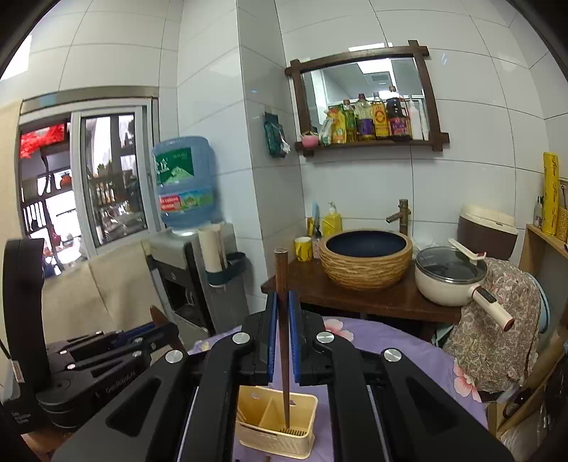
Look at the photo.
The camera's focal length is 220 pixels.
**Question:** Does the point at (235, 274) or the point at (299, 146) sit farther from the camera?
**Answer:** The more distant is the point at (299, 146).

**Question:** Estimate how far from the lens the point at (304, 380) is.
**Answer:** Maybe 6.3 centimeters.

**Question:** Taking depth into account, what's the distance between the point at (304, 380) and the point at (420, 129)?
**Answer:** Approximately 101.2 centimeters.

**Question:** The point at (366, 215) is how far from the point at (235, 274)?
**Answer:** ~69.4 centimeters

